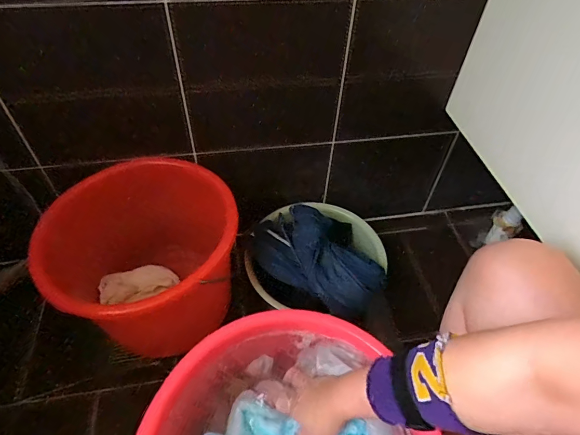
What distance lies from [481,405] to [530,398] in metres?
0.041

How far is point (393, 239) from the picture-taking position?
101.7 cm

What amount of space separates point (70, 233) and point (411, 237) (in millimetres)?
816

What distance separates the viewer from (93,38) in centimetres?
67.7

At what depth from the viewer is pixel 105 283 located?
860 millimetres

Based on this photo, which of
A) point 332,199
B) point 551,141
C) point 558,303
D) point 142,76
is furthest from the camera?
point 332,199

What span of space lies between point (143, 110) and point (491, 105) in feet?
2.419

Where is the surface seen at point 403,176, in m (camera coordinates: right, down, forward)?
(0.306, -0.111, 1.049)

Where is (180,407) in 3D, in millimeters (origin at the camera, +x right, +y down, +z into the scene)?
(-139, 242, 497)

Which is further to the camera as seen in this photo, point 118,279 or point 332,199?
point 332,199

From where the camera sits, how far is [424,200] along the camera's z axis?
1109 millimetres

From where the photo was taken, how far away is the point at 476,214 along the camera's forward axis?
3.550ft

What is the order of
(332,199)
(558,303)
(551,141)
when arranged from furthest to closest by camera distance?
1. (332,199)
2. (551,141)
3. (558,303)

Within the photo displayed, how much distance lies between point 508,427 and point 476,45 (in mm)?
634

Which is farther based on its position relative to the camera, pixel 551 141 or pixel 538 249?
pixel 551 141

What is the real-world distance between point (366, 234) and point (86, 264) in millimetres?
640

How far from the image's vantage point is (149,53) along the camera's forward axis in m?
0.686

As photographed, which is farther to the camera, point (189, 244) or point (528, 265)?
point (189, 244)

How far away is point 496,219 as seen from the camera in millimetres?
1010

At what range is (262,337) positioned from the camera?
57.2cm

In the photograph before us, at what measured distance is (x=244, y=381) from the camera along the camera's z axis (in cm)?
55.2

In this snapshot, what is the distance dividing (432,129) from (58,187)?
84.3 cm

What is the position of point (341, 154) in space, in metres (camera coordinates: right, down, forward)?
(0.136, -0.166, 1.033)
